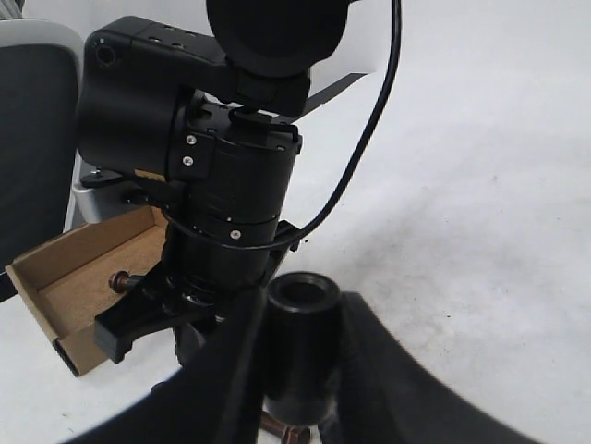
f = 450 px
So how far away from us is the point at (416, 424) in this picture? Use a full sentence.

The camera is separated from the point at (416, 424) by 0.063 m.

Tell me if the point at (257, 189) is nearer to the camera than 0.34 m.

Yes.

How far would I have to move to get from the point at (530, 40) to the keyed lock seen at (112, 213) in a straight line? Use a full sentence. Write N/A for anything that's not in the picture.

N/A

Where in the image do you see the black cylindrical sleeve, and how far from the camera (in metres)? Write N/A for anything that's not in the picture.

(301, 320), 0.101 m

